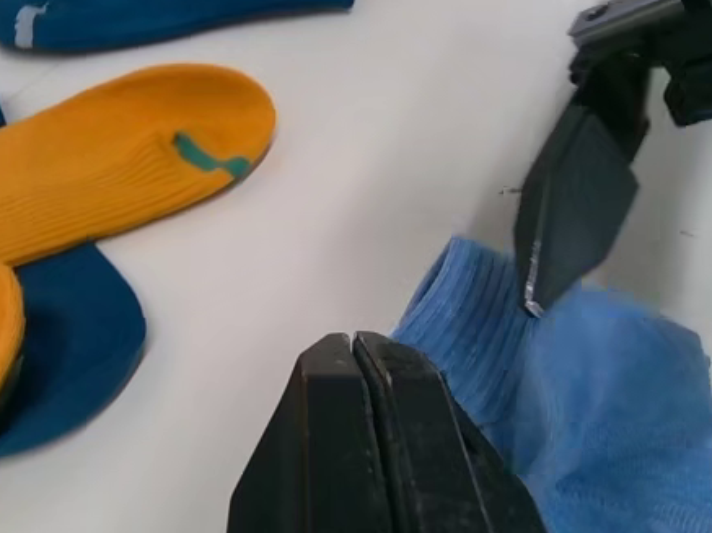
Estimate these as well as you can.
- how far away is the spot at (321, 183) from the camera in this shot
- about 0.263 m
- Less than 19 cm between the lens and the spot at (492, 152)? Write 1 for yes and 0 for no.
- 0
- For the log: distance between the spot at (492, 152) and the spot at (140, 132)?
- about 0.146 m
